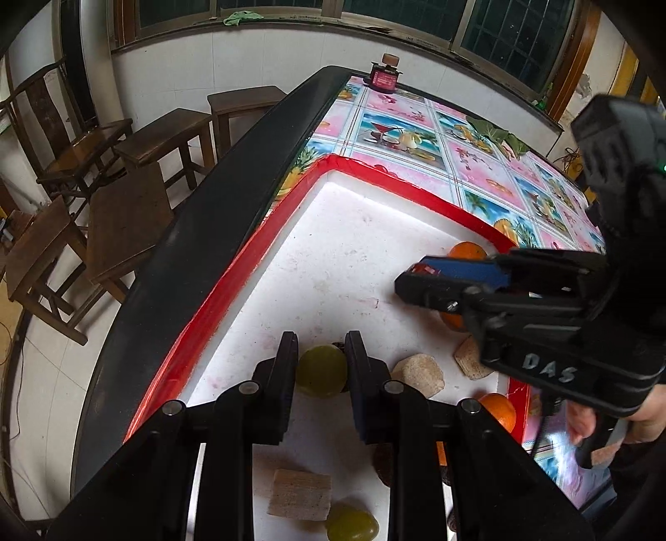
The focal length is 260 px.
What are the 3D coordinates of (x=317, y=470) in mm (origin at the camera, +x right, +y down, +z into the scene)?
(-1, 105, 106)

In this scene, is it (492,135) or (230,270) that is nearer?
(230,270)

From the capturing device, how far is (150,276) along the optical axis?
0.155 metres

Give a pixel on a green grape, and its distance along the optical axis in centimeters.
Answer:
(323, 371), 10.5 centimeters

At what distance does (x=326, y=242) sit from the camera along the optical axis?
18.9cm

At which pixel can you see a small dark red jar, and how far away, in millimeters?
(385,77), 401 millimeters

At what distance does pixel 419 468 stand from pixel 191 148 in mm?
1640

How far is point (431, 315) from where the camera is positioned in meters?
0.167

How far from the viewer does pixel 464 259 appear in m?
0.135

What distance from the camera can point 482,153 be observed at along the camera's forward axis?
359 mm

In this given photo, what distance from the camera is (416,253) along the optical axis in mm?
197

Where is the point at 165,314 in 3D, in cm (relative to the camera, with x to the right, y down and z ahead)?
(-10.1, 2.7, 14.4)

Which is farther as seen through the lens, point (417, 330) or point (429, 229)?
point (429, 229)

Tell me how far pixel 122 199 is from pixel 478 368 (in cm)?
82.0

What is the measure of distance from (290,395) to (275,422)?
2.0 centimetres

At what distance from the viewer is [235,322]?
14.6cm

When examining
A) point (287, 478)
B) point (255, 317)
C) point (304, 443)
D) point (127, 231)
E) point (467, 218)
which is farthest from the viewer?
point (127, 231)

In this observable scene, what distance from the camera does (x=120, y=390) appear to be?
111mm

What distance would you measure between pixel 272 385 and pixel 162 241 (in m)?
0.153
